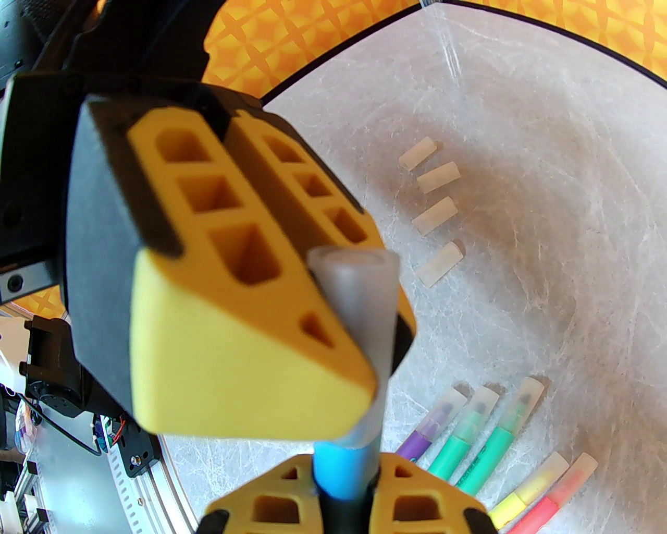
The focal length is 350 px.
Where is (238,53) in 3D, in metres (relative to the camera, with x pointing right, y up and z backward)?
(-0.153, 0.368, -0.440)

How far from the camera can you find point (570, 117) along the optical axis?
10.08 inches

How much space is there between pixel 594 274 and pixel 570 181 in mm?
88

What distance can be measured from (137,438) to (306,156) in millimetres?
349

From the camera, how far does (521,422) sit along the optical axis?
184mm

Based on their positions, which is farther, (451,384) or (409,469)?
(451,384)

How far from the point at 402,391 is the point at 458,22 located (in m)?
0.543

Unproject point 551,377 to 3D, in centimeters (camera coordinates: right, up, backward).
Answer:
(13.9, -5.9, -18.7)

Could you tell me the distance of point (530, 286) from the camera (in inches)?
8.60

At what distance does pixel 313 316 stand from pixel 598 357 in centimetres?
22.0

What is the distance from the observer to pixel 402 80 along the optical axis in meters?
0.376

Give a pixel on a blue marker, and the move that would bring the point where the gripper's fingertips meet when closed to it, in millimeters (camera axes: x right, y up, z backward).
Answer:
[341,467], offset (-1, 11, 23)

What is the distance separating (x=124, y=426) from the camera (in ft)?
1.020

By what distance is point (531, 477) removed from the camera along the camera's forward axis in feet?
0.542

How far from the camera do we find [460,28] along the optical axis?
393mm

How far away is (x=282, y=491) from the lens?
2.71 inches

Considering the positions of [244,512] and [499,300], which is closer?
[244,512]

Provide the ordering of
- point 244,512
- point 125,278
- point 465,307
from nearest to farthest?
point 125,278, point 244,512, point 465,307
